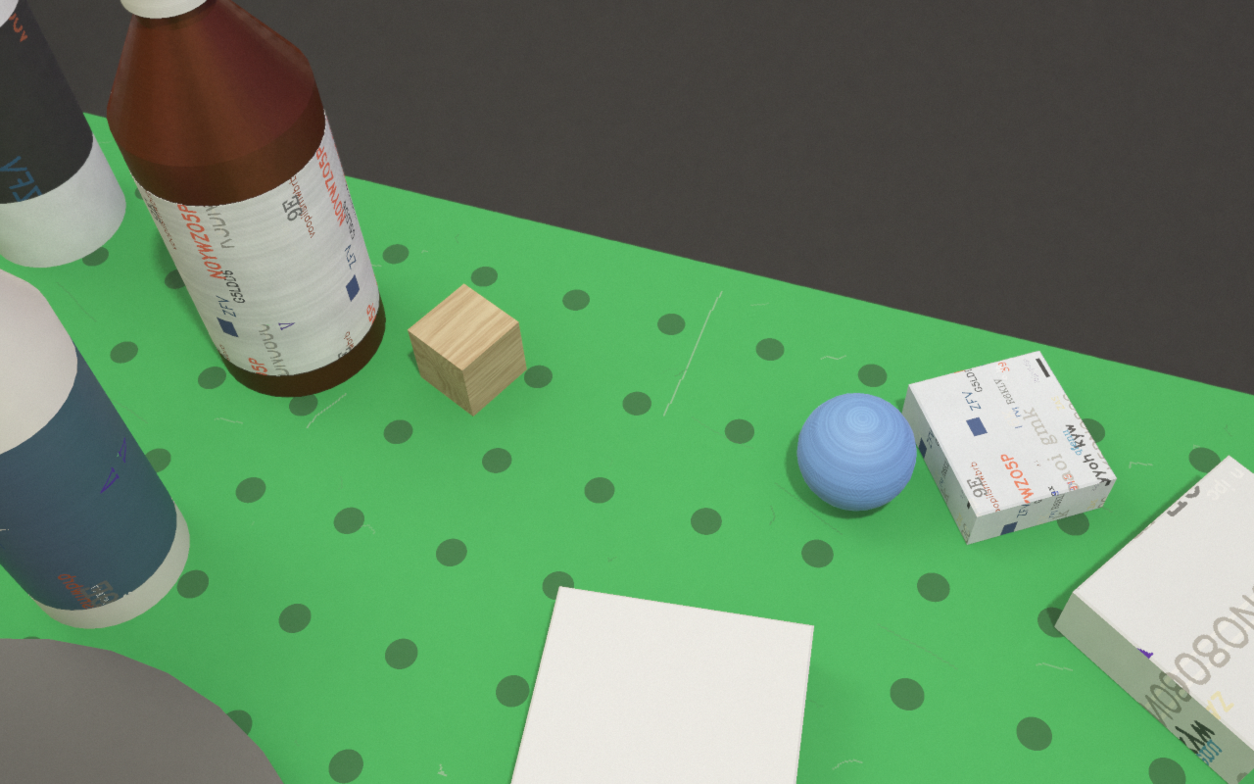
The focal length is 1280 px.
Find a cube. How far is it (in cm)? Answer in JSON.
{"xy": [468, 349], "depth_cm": 48.9}
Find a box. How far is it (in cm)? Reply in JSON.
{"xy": [1006, 447], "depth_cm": 46.4}
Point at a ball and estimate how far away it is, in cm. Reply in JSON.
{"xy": [856, 452], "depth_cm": 44.4}
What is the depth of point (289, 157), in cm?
42.8
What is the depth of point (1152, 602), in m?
0.419
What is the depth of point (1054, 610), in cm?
44.9
